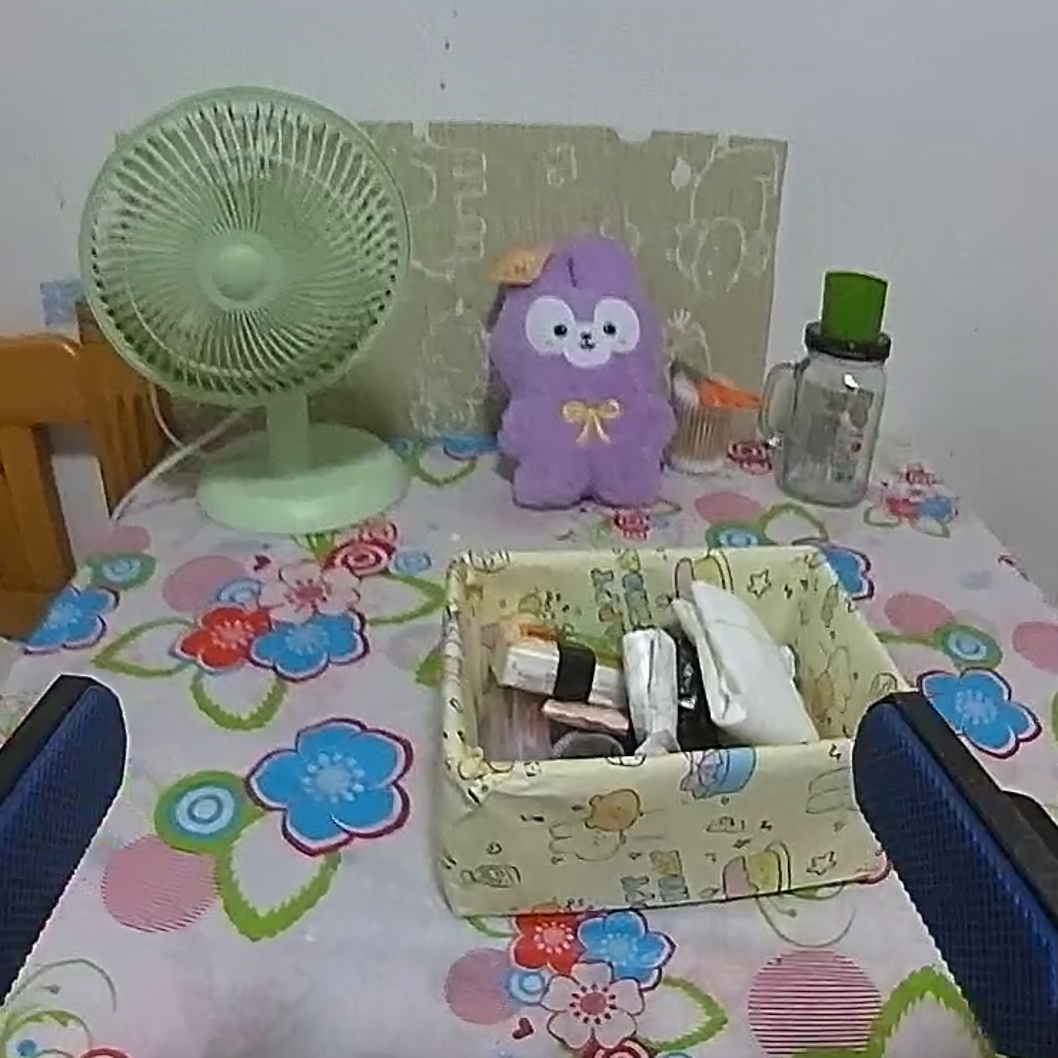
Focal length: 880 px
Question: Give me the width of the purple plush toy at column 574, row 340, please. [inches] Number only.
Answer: 5.1

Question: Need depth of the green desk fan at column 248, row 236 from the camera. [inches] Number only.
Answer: 20.2

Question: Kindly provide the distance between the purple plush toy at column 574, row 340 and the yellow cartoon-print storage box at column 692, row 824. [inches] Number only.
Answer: 17.1

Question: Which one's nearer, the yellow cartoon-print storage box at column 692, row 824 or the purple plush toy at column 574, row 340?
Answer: yellow cartoon-print storage box

